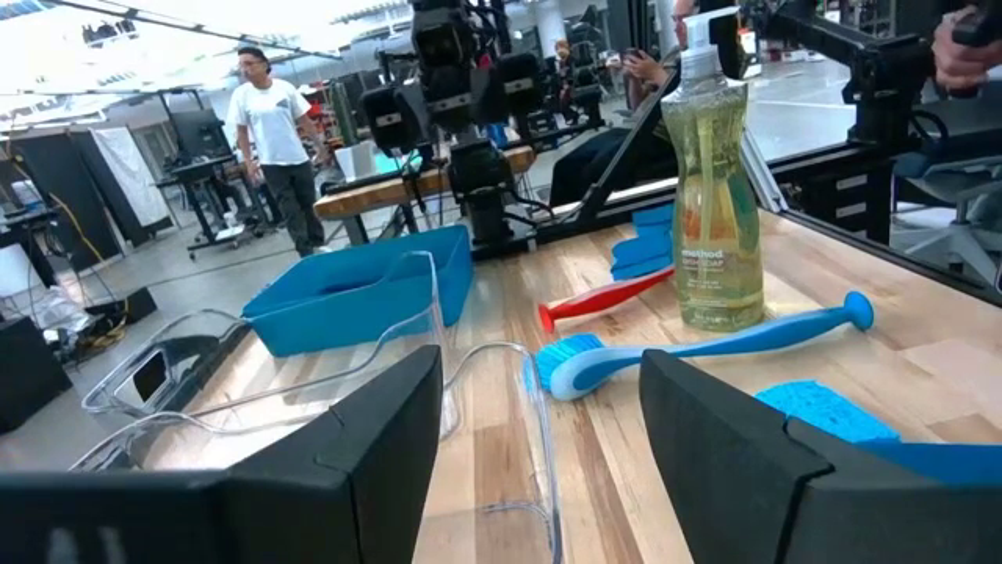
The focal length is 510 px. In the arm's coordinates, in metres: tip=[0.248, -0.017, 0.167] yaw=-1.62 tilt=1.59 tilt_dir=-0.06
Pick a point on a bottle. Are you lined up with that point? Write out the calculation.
Bottle: pixel (717, 253)
Spot straight below the gripper: below the image
Offset right in the image: about 0.146 m
Offset up in the image: about 0.302 m
Image right, in the arm's axes = (cos(yaw), sin(yaw)) = (cos(-1.62), sin(-1.62)) = (-0.049, -0.999)
Image up, in the arm's axes = (-sin(yaw), cos(yaw)) = (0.999, -0.049)
Move = offset right * image right + offset up * image up = 0.146 * (-0.049, -0.999) + 0.302 * (0.999, -0.049) = (0.295, -0.161) m
Target = tip + move = (0.248, -0.017) + (0.295, -0.161) = (0.543, -0.178) m
Length of the move = sqrt(0.295^2 + (-0.161)^2) = 0.336 m
Lined up (within 0.02 m)? 0.336 >= 0.02, so no
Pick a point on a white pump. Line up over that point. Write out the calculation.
White pump: pixel (700, 60)
Spot straight below the gripper: below the image
Offset right in the image: about 0.150 m
Offset up in the image: about 0.303 m
Image right, in the arm's axes = (cos(yaw), sin(yaw)) = (cos(-1.62), sin(-1.62)) = (-0.049, -0.999)
Image up, in the arm's axes = (-sin(yaw), cos(yaw)) = (0.999, -0.049)
Move = offset right * image right + offset up * image up = 0.150 * (-0.049, -0.999) + 0.303 * (0.999, -0.049) = (0.295, -0.165) m
Target = tip + move = (0.248, -0.017) + (0.295, -0.165) = (0.543, -0.182) m
Length of the move = sqrt(0.295^2 + (-0.165)^2) = 0.338 m
Lined up before moving (within 0.02 m)? 0.338 >= 0.02, so no
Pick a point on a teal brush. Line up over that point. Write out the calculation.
Teal brush: pixel (580, 362)
Spot straight below the gripper: below the image
Offset right in the image: about 0.017 m
Offset up in the image: about 0.265 m
Image right, in the arm's axes = (cos(yaw), sin(yaw)) = (cos(-1.62), sin(-1.62)) = (-0.049, -0.999)
Image up, in the arm's axes = (-sin(yaw), cos(yaw)) = (0.999, -0.049)
Move = offset right * image right + offset up * image up = 0.017 * (-0.049, -0.999) + 0.265 * (0.999, -0.049) = (0.264, -0.030) m
Target = tip + move = (0.248, -0.017) + (0.264, -0.030) = (0.512, -0.047) m
Length of the move = sqrt(0.264^2 + (-0.030)^2) = 0.266 m
Lined up before moving (within 0.02 m)? 0.266 >= 0.02, so no
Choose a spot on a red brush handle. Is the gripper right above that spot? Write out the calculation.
Red brush handle: pixel (592, 303)
Spot straight below the gripper: below the image
Offset right in the image: about 0.048 m
Offset up in the image: about 0.393 m
Image right, in the arm's axes = (cos(yaw), sin(yaw)) = (cos(-1.62), sin(-1.62)) = (-0.049, -0.999)
Image up, in the arm's axes = (-sin(yaw), cos(yaw)) = (0.999, -0.049)
Move = offset right * image right + offset up * image up = 0.048 * (-0.049, -0.999) + 0.393 * (0.999, -0.049) = (0.390, -0.067) m
Target = tip + move = (0.248, -0.017) + (0.390, -0.067) = (0.638, -0.084) m
Length of the move = sqrt(0.390^2 + (-0.067)^2) = 0.396 m
Lined up (within 0.02 m)? 0.396 >= 0.02, so no
